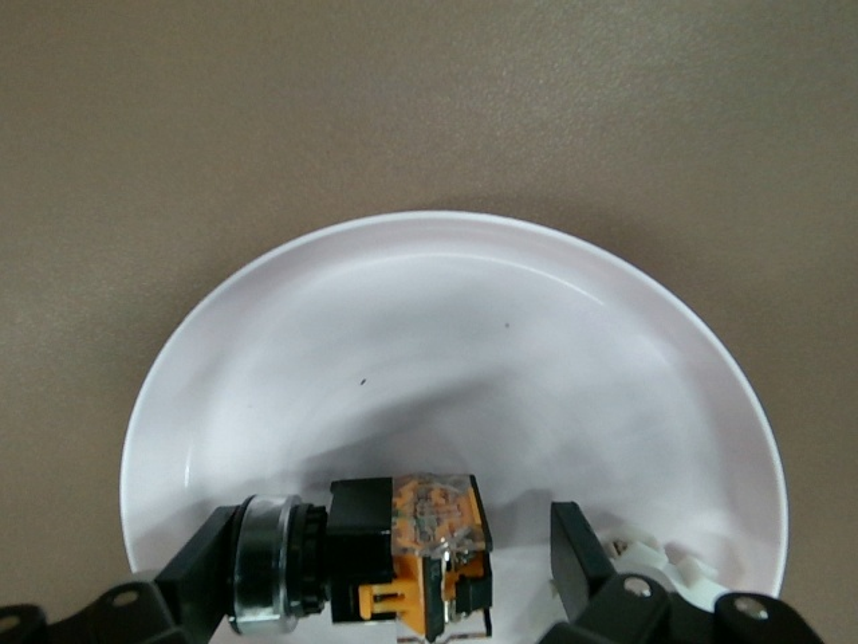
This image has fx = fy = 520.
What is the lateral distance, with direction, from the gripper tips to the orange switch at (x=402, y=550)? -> right 0.003 m
